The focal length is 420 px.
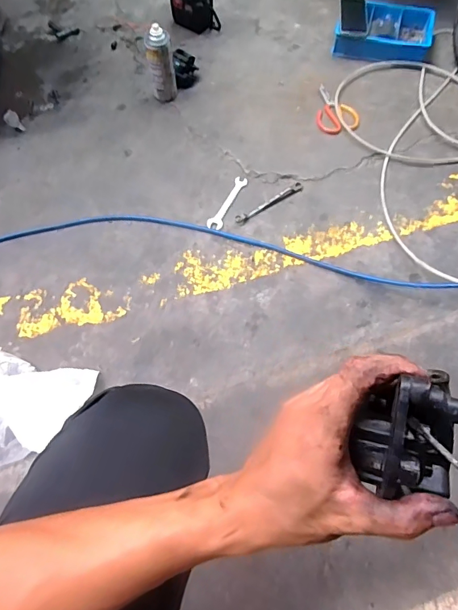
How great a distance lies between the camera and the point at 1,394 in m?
0.810

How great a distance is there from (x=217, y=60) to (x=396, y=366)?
1.153m

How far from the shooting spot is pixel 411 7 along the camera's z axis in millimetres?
1140

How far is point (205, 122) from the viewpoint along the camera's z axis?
42.25 inches

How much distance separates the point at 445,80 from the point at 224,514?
1233mm

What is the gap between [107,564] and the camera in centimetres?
26.6

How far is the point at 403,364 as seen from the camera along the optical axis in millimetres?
251

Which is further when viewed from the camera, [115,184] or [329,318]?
[115,184]

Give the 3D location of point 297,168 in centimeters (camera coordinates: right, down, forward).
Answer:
(16.5, -33.0, 101.4)

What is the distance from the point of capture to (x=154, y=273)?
36.43 inches

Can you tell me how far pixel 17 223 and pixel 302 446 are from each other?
954 mm

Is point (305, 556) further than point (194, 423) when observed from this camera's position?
Yes

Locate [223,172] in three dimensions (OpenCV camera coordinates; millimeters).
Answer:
(-13, -321, 1022)

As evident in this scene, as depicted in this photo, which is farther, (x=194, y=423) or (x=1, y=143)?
(x=1, y=143)

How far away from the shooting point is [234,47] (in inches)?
46.09

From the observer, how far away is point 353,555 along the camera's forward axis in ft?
1.948

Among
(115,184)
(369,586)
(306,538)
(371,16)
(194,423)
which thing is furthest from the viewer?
(371,16)

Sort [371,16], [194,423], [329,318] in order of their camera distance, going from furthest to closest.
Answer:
1. [371,16]
2. [329,318]
3. [194,423]

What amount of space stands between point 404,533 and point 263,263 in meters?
0.730

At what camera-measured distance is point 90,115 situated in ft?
3.550

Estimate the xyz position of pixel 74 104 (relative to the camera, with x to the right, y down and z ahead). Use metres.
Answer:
(-0.404, -0.523, 1.098)

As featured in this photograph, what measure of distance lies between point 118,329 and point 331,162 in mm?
636

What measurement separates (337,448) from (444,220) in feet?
2.853
